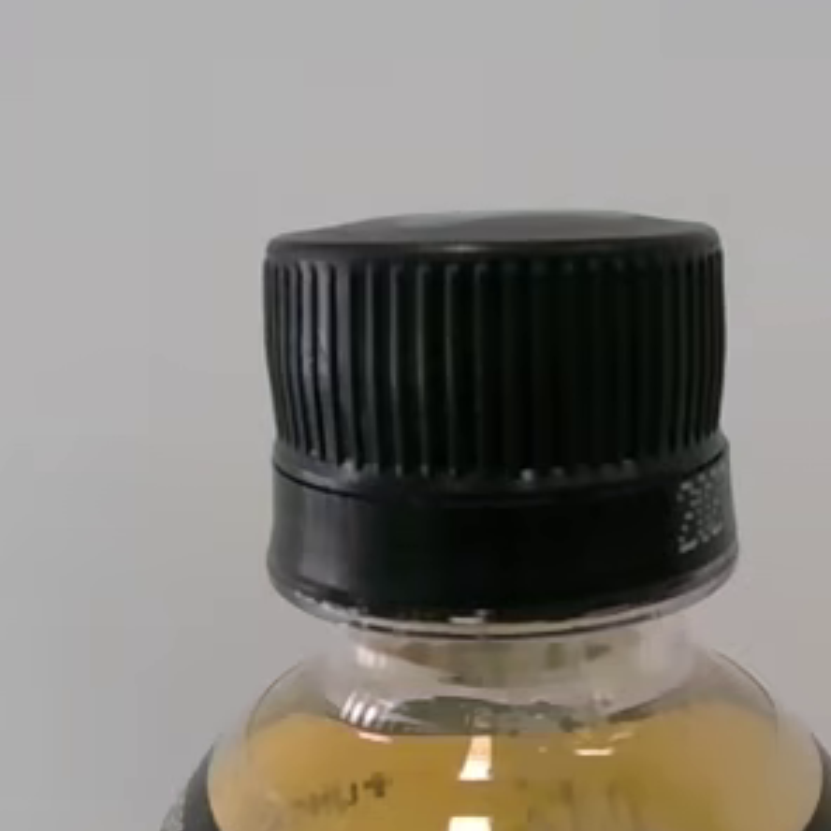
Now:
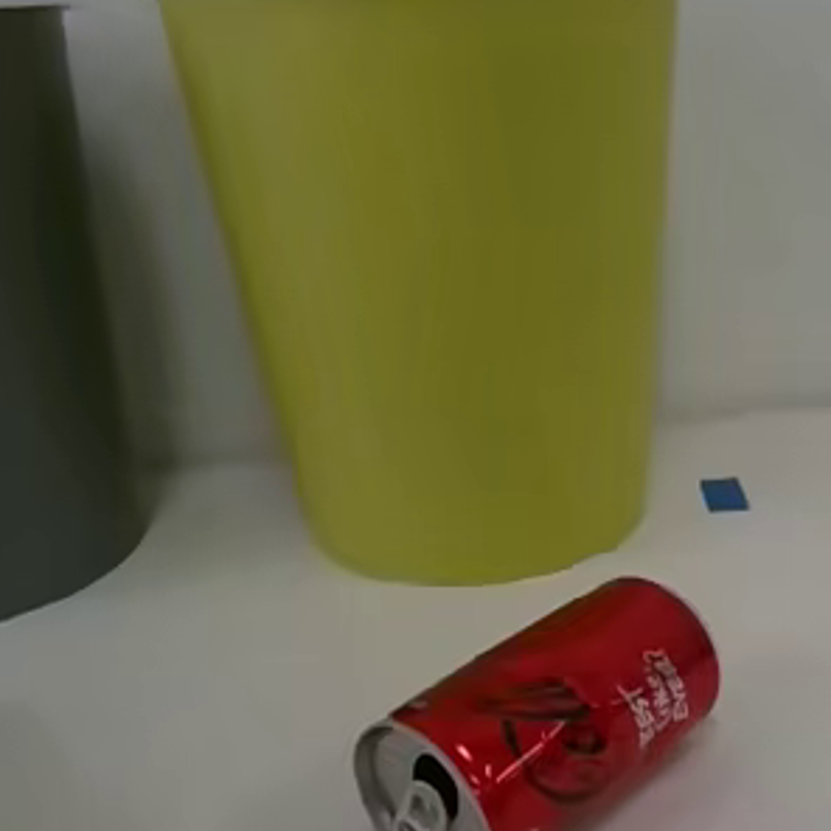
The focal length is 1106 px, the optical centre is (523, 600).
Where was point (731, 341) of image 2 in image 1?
out of view
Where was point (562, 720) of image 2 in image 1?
out of view
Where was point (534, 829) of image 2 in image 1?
out of view
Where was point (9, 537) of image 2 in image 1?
out of view
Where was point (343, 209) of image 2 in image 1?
out of view
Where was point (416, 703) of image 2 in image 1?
out of view
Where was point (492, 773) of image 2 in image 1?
out of view
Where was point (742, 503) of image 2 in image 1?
out of view
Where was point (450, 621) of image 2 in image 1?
out of view
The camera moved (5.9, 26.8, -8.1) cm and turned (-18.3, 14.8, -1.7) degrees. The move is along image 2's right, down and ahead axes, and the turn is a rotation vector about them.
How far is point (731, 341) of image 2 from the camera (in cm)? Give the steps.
Same point in image 1: out of view, so can't triangulate
Depth ≈ 58.7 cm
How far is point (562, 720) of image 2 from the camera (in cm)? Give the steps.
Same point in image 1: out of view, so can't triangulate
Depth ≈ 29.0 cm
